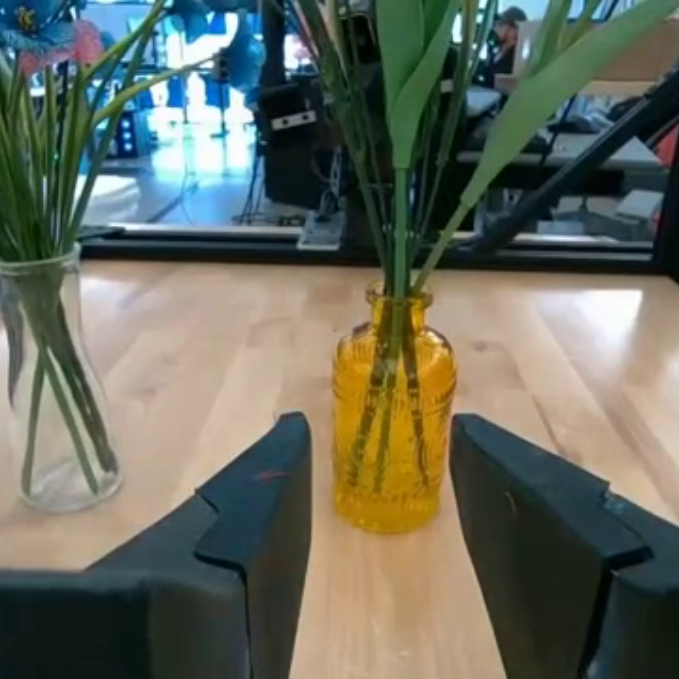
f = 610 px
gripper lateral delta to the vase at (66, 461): 154 mm left
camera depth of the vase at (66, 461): 336 mm
